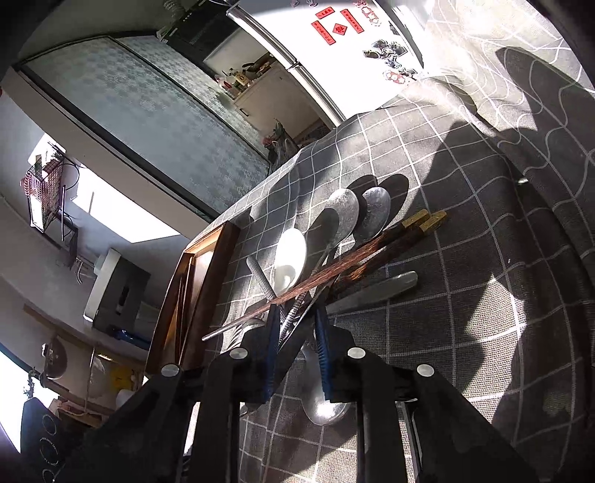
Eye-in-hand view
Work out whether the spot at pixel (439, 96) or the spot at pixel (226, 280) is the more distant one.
The spot at pixel (226, 280).
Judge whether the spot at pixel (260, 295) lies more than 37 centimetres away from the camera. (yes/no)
No.
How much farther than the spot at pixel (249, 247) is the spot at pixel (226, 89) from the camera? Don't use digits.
One hundred thirty-three centimetres.
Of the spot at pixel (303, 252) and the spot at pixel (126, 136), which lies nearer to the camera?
The spot at pixel (303, 252).
